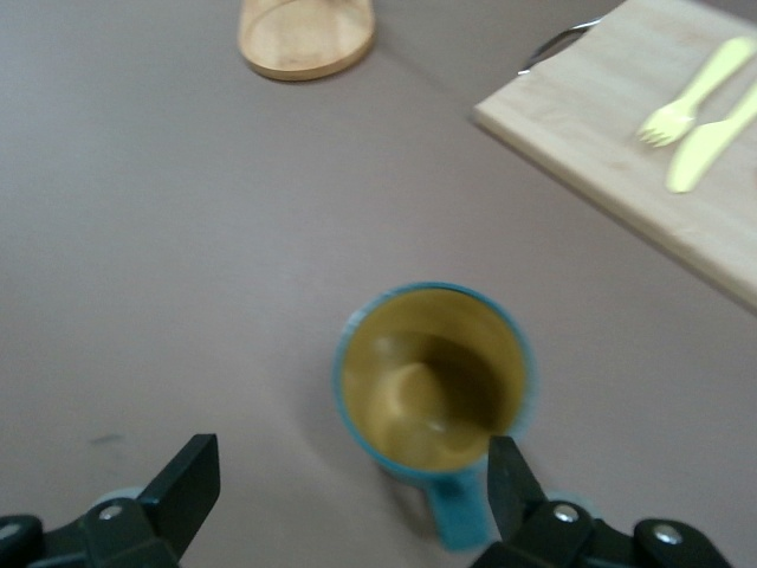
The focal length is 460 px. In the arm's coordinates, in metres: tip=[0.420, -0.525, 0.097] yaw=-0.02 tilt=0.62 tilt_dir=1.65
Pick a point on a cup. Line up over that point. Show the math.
Cup: pixel (434, 378)
Where the gripper would land: (379, 494)
Error right in the picture: about 0.035 m
Error up in the picture: about 0.065 m
Picture right, in the arm's axes = (cos(yaw), sin(yaw)) = (cos(-0.02), sin(-0.02)) = (1.000, -0.020)
Picture up, in the arm's axes = (-sin(yaw), cos(yaw)) = (0.020, 1.000)
Move = error right * picture right + error up * picture up = 0.035 * (1.000, -0.020) + 0.065 * (0.020, 1.000) = (0.036, 0.064) m
Target = tip + move = (0.420, -0.525) + (0.036, 0.064) = (0.456, -0.461) m
Distance to move = sqrt(0.036^2 + 0.064^2) = 0.073 m
Already lined up (within 0.02 m)? 0.073 >= 0.02, so no
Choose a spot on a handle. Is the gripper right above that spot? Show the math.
Handle: pixel (455, 497)
Where the gripper would land: (379, 494)
Error right in the picture: about 0.039 m
Error up in the picture: about -0.007 m
Picture right, in the arm's axes = (cos(yaw), sin(yaw)) = (cos(-0.02), sin(-0.02)) = (1.000, -0.020)
Picture up, in the arm's axes = (-sin(yaw), cos(yaw)) = (0.020, 1.000)
Move = error right * picture right + error up * picture up = 0.039 * (1.000, -0.020) + (-0.007) * (0.020, 1.000) = (0.039, -0.008) m
Target = tip + move = (0.420, -0.525) + (0.039, -0.008) = (0.459, -0.533) m
Distance to move = sqrt(0.039^2 + (-0.008)^2) = 0.040 m
Lined up (within 0.02 m)? 0.040 >= 0.02, so no
